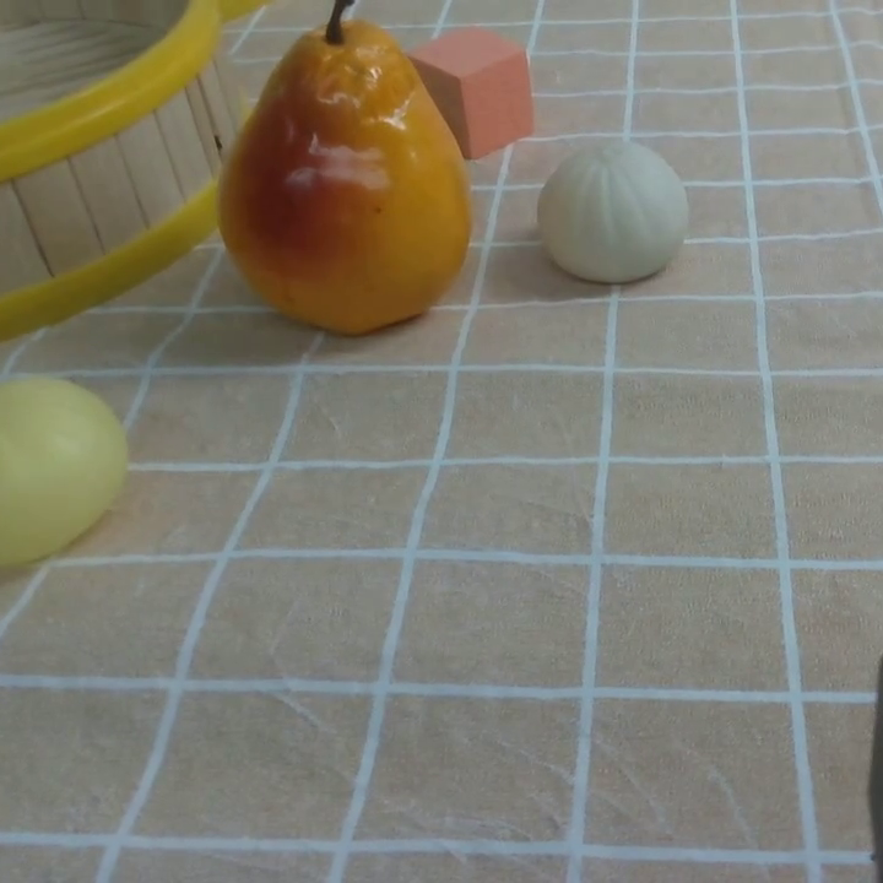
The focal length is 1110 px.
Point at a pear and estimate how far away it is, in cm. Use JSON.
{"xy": [341, 175], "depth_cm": 31.5}
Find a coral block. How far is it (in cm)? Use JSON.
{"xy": [472, 65], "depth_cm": 42.5}
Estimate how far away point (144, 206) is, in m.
0.383
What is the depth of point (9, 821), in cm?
23.8
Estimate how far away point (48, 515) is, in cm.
28.1
